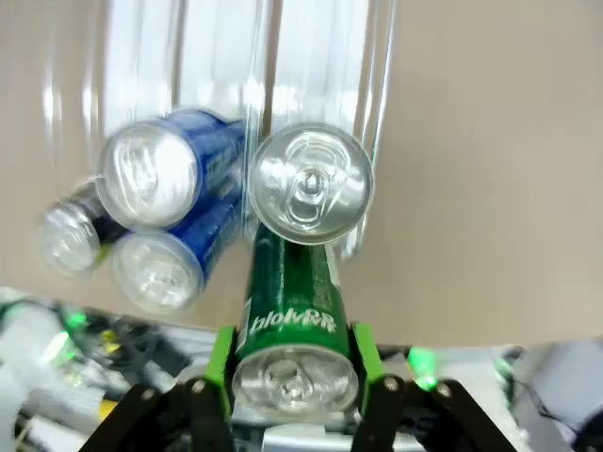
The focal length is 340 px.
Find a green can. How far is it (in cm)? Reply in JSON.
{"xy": [296, 372], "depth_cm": 11.2}
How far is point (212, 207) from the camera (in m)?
0.200
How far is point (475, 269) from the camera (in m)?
0.314
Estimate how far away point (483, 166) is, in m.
0.272
